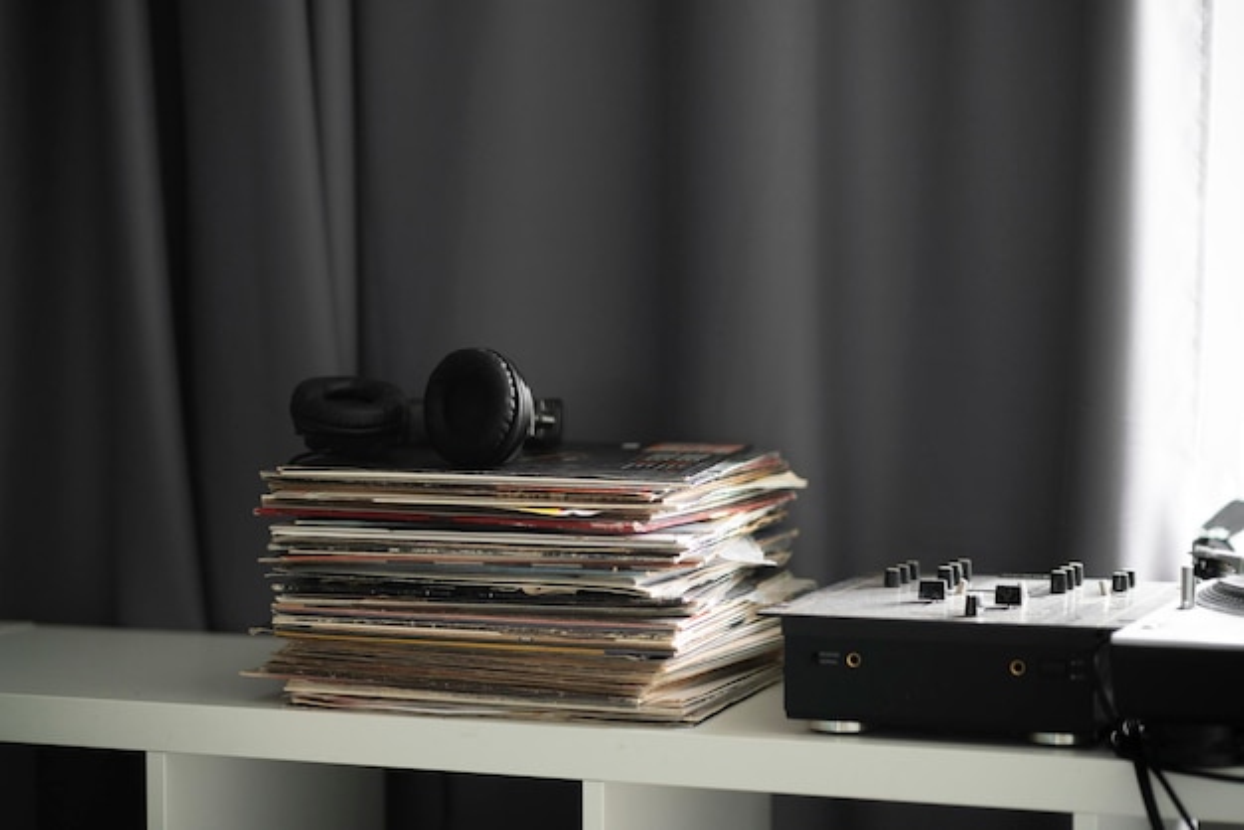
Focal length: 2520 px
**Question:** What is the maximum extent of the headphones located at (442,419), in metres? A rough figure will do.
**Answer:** Around 0.2 m

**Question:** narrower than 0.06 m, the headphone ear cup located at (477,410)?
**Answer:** No

